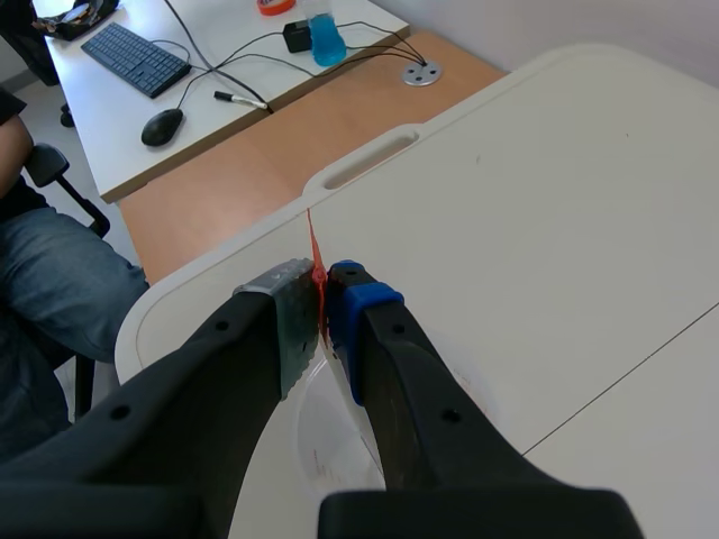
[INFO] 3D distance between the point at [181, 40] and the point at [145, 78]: 160 mm
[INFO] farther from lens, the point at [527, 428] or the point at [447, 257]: The point at [447, 257]
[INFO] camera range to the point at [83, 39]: 1180 mm
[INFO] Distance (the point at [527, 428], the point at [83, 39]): 1451 mm
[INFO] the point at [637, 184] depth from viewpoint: 331 mm
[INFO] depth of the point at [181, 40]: 1056 mm
